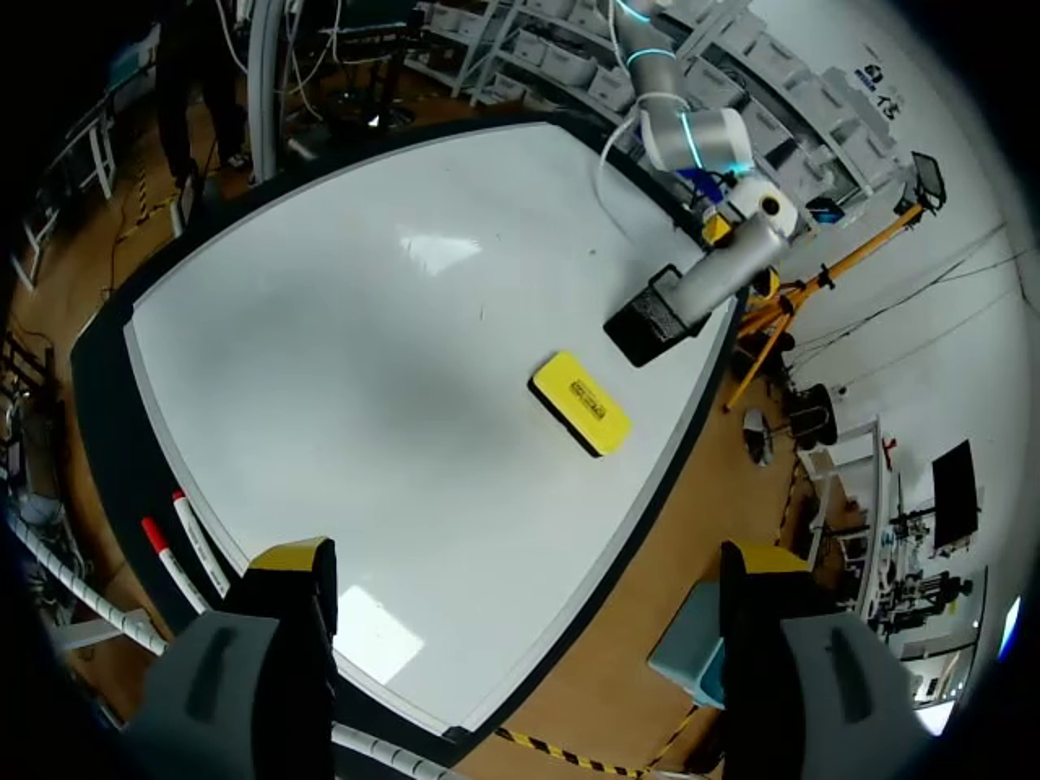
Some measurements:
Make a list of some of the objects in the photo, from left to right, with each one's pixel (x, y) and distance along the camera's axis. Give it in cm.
1. yellow whiteboard eraser: [569, 392]; 33.1 cm
2. silver cylinder: [756, 246]; 24.0 cm

